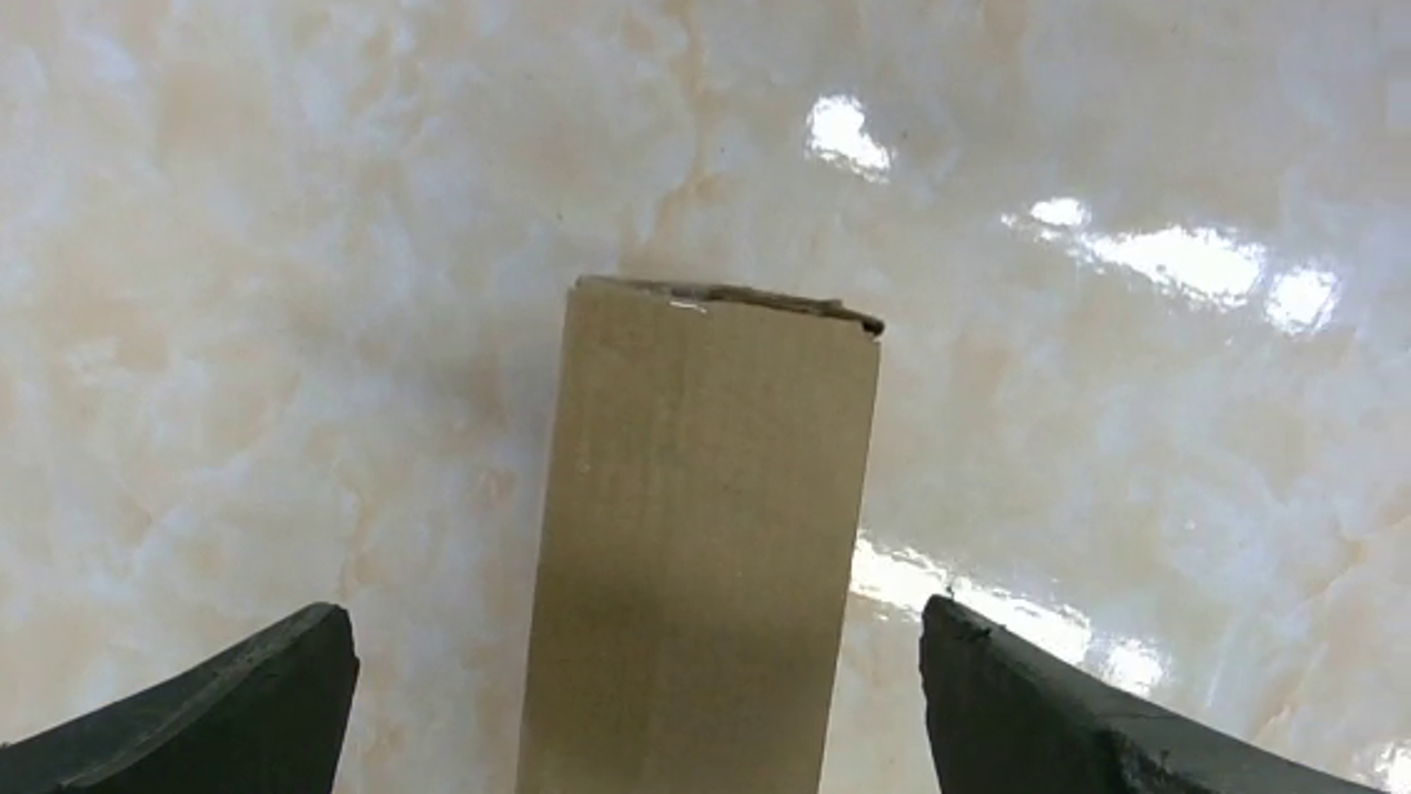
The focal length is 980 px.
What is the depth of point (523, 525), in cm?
25.8
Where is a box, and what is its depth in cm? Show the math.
Pixel: (700, 652)
Edges: (526, 683), (828, 718)
Size in pixels = sqrt((828 - 526)^2 + (718 - 683)^2) = 304 px
Actual size: about 5.1 cm
Distance from the camera = focal length * actual size / size in pixels = 980 * 5.1 / 304 = 16.4 cm
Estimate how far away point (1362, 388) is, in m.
0.237
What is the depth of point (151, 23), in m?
0.254
